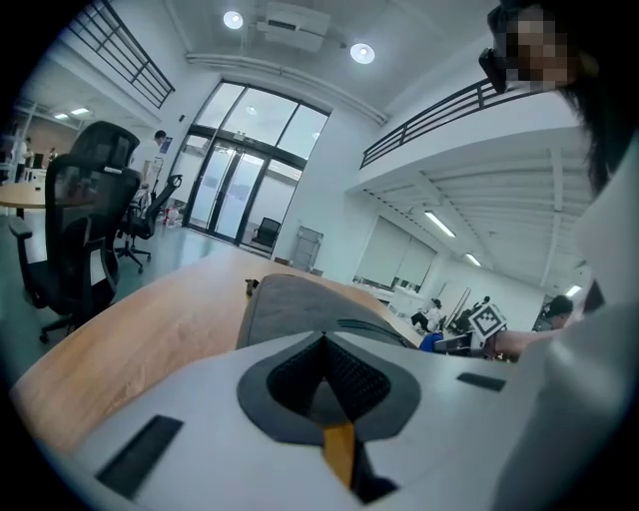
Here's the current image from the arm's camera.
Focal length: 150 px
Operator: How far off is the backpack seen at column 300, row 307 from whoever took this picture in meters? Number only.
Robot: 0.21
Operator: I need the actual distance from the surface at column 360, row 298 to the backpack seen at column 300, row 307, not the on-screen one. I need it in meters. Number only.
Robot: 0.74
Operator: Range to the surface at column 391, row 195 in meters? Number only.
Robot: 3.40
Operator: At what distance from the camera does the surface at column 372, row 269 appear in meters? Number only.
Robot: 4.61
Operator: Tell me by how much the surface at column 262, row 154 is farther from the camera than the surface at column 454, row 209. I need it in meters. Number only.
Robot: 0.99
